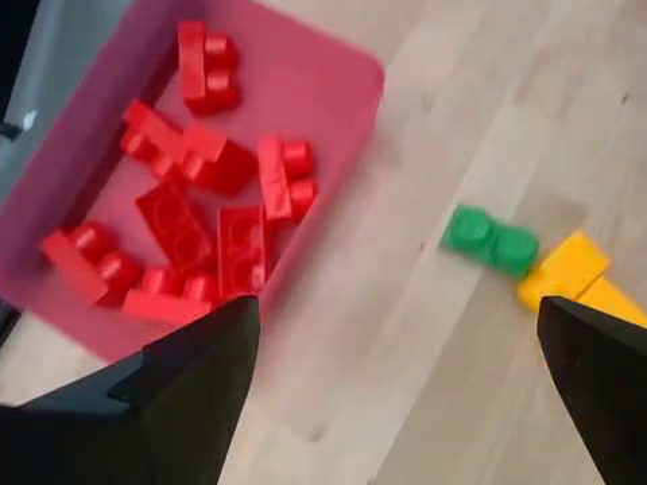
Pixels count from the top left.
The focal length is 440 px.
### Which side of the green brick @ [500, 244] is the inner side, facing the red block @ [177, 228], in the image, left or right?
left

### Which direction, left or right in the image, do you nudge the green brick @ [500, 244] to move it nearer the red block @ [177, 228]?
left

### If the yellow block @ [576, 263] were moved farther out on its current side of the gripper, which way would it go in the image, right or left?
right

